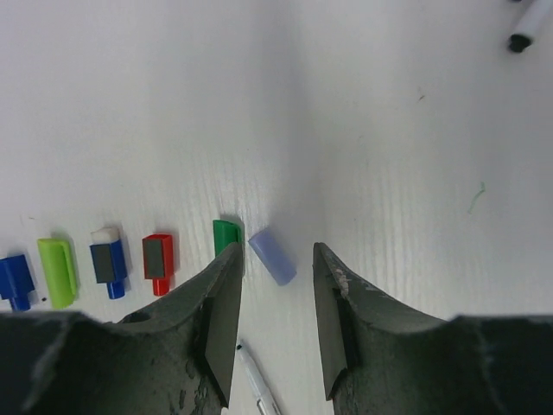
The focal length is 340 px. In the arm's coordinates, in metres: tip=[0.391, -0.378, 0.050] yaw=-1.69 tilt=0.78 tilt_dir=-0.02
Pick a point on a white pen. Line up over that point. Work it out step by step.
White pen: at (265, 402)
Spot straight below the gripper: (283, 235)
Offset right in the picture: about -0.011 m
Offset up in the picture: about -0.097 m
Picture right, in the arm's axes = (cos(yaw), sin(yaw)) = (cos(-1.69), sin(-1.69)) = (-0.119, -0.993)
Picture up, in the arm's axes = (-sin(yaw), cos(yaw)) = (0.993, -0.119)
Move = offset right * picture right + offset up * picture up = -0.011 * (-0.119, -0.993) + (-0.097) * (0.993, -0.119) = (-0.095, 0.022) m
New position = tip + move = (0.391, -0.378) + (-0.095, 0.022) = (0.296, -0.356) m
Length of the move = sqrt((-0.095)^2 + 0.022^2) = 0.098 m
Lined up before the move (within 0.02 m)? 0.098 >= 0.02, so no
